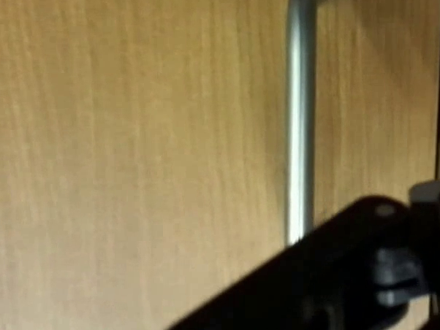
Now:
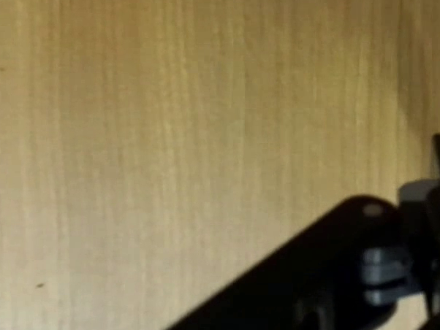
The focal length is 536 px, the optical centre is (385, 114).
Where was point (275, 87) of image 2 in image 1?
[122, 63]
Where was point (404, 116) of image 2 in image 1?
[247, 86]
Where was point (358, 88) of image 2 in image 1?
[202, 62]
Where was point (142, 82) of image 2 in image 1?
out of view
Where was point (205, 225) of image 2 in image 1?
[61, 199]
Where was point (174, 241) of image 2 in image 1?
[32, 215]
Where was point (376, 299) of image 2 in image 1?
on the gripper
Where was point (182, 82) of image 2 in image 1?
[27, 63]
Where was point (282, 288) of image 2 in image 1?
on the gripper
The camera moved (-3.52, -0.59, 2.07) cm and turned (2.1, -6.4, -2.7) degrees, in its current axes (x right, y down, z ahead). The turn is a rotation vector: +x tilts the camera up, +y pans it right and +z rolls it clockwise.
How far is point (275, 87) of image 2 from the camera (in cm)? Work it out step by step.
Match in image 1: (122, 63)
Lens distortion: small
Without the rotation = (122, 63) rotated by (-2.1, 6.4, 2.7) degrees = (195, 74)
Disparity in x = 195 - 275 = -80 px
Pixels from centre = 195 - 385 = -190 px
Depth = (focal length · move right - pixels from centre · move ahead) / disparity = (536 · (-3.52) - (-190) · 2.07) / (-80) = (-1886.72 - (-393.3)) / (-80) = -1493.42 / (-80) = 18.7 cm
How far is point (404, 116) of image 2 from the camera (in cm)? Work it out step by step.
Match in image 1: (247, 86)
Lens distortion: small
Without the rotation = (247, 86) rotated by (-2.1, 6.4, 2.7) degrees = (310, 101)
Disparity in x = 310 - 404 = -94 px
Pixels from centre = 310 - 385 = -75 px
Depth = (focal length · move right - pixels from centre · move ahead) / disparity = (536 · (-3.52) - (-75) · 2.07) / (-94) = (-1886.72 - (-155.25)) / (-94) = -1731.47 / (-94) = 18.4 cm
